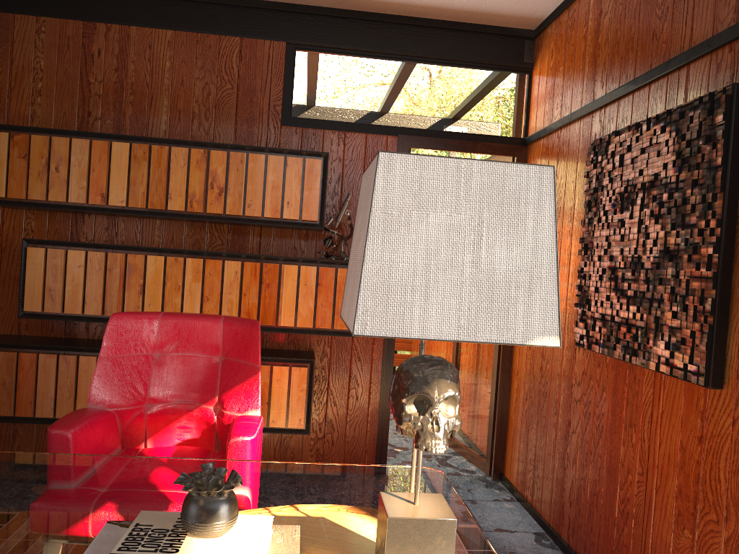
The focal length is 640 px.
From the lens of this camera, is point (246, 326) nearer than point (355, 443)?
Yes

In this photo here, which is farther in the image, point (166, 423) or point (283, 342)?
point (283, 342)

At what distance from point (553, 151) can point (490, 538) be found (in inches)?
74.6

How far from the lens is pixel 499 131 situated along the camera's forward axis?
3658mm

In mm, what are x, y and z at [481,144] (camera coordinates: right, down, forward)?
(635, -749, 3619)

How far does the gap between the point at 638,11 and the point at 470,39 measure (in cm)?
125

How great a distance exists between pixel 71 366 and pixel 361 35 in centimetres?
230

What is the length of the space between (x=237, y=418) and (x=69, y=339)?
66.1 inches

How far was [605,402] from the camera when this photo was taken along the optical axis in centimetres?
254

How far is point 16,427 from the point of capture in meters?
3.41

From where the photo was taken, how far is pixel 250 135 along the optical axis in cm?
349

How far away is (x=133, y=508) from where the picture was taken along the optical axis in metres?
1.38

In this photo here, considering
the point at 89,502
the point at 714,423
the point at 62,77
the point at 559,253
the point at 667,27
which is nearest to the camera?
the point at 89,502

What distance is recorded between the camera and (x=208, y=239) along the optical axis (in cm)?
349

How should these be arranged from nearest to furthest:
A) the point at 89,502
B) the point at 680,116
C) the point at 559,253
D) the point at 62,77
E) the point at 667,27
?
1. the point at 89,502
2. the point at 680,116
3. the point at 667,27
4. the point at 559,253
5. the point at 62,77

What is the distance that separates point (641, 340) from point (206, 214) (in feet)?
6.84

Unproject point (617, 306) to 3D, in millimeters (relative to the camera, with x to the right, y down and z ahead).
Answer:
(915, 108, 2362)

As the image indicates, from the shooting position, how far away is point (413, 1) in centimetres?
333

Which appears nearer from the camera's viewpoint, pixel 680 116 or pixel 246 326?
pixel 680 116

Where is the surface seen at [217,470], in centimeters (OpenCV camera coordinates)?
(-28, 35, 117)

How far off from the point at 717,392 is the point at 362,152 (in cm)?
224

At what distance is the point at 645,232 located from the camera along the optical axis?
219cm

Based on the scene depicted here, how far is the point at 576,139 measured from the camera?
2984 mm
